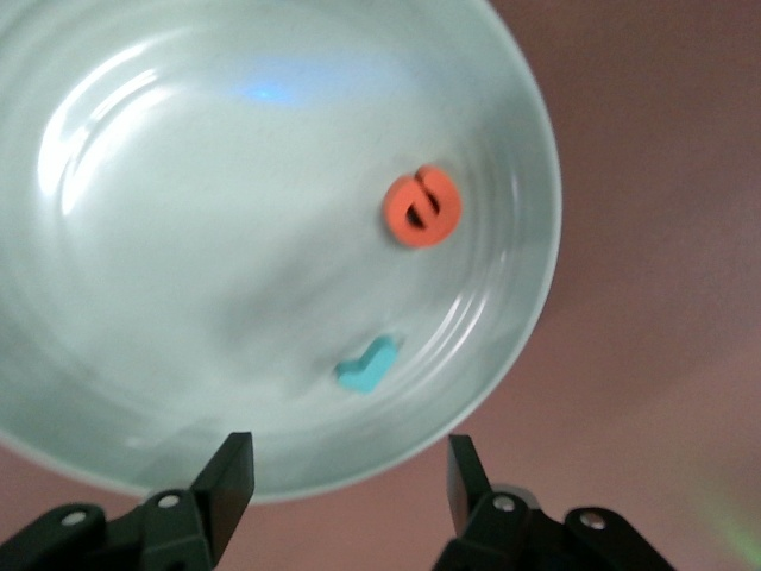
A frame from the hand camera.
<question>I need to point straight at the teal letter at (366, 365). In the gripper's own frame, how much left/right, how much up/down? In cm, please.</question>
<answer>0.4 cm right; 2.6 cm up.</answer>
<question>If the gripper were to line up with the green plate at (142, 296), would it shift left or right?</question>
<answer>Left.</answer>
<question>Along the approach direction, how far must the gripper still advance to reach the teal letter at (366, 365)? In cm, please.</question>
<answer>2.3 cm.</answer>
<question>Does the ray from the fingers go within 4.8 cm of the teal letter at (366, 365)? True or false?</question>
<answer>True.</answer>
